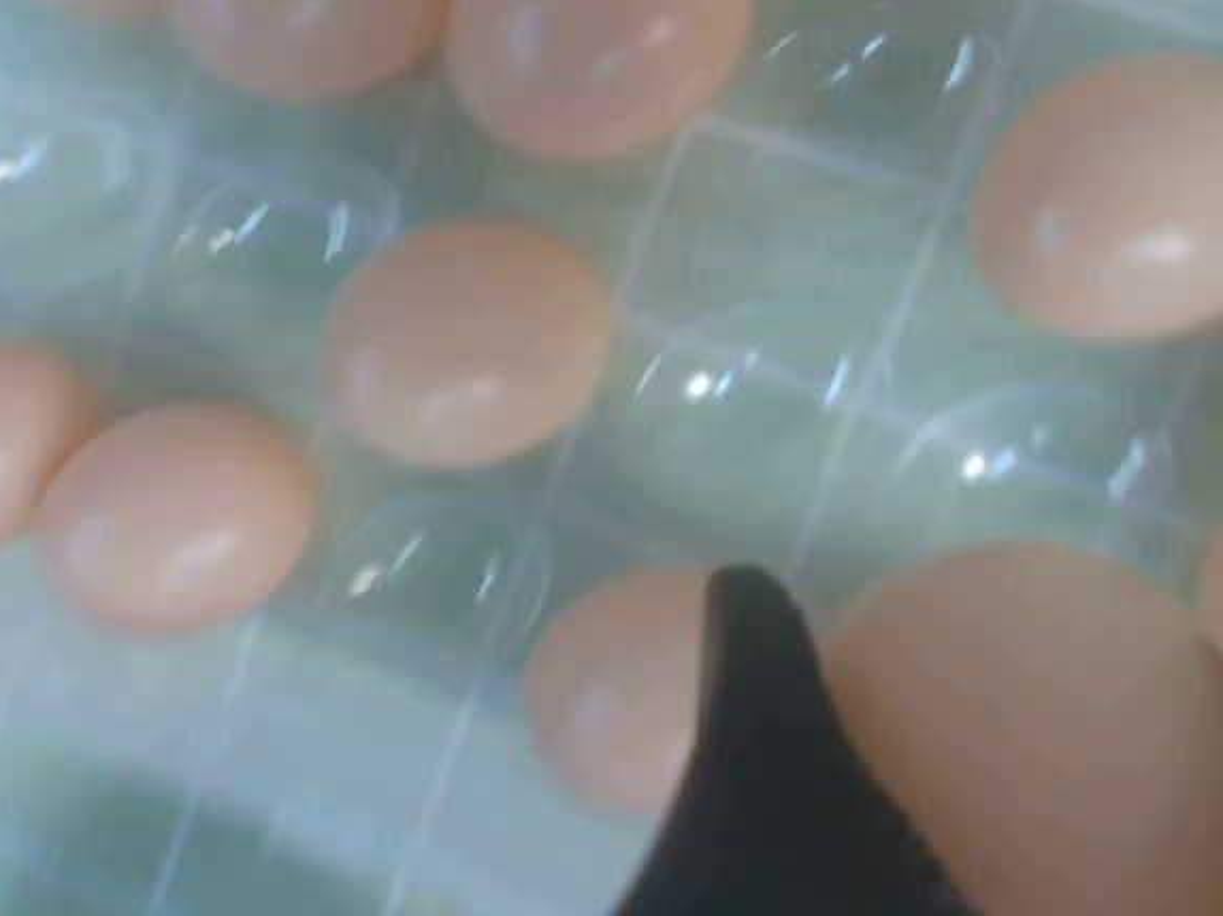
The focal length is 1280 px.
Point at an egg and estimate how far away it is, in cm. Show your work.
Location: (180, 520)
Edges: (39, 518), (314, 518)
Apparent size = 314 - 39 = 275 px
True size ~ 4.9 cm
Depth = focal length * true size / apparent size = 1280 * 4.9 / 275 = 22.8 cm
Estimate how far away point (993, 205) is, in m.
0.20
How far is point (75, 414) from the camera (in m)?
0.25
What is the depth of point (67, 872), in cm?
27.8
